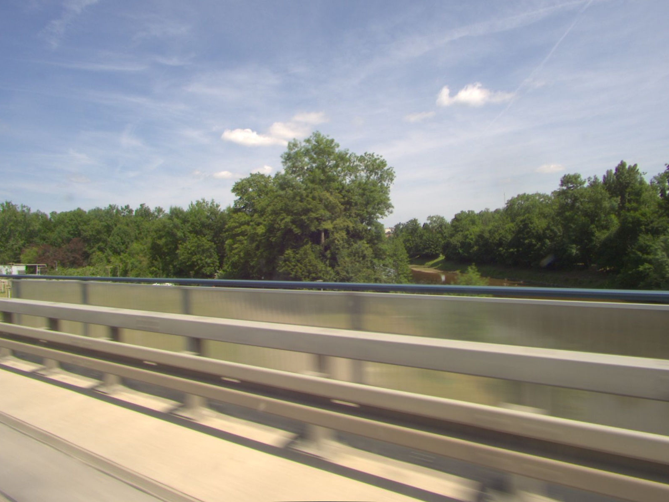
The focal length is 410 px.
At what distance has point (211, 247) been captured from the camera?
68.7 metres

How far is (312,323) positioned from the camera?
160 inches

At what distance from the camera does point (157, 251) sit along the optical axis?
258 feet

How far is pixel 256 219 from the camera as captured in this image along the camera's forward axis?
166 ft

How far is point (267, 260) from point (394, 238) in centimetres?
2328

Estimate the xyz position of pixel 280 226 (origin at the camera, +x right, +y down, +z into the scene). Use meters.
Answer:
(-5.97, -2.62, 44.77)

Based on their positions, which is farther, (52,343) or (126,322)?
(52,343)

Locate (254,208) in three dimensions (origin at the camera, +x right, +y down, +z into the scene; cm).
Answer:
(-1126, -562, 5698)

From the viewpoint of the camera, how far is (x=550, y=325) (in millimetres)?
3072

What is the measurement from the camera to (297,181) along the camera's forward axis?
44217mm

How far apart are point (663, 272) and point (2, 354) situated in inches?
3301

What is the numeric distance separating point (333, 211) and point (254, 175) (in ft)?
52.7

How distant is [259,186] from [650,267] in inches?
2628

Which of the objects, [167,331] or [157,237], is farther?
[157,237]

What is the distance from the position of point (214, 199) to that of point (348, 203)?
3407 cm

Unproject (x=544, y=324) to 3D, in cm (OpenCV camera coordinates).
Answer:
(152, 51, 302)

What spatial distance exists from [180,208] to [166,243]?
6.33m

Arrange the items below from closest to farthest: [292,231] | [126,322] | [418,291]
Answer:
1. [418,291]
2. [126,322]
3. [292,231]

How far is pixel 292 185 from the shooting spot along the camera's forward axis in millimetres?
46134

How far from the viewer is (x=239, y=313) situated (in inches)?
180

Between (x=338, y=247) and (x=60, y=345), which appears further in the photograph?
(x=338, y=247)

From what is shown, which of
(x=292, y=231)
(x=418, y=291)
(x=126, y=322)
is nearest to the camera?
(x=418, y=291)

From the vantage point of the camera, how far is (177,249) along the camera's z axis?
7788cm
